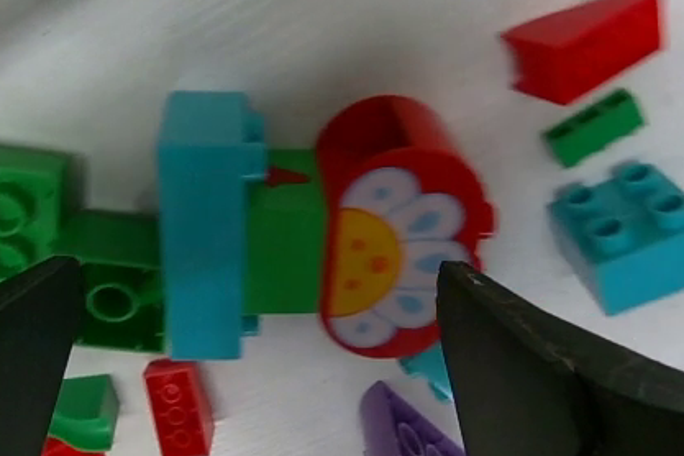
Input: Suppose a fan blew on the teal lego seen at <635, 237> from the side that faces away from the centre of the picture. Which way would it get pushed, right or left?
Output: Left
Input: Suppose a toy car drives from the green brick seen at <612, 117> straight to the photo's right side. Does it have to cross the middle of the photo?
Output: No
Input: To tow the green brick seen at <612, 117> toward the nearer side edge of the picture, do you pull it left?
Output: No
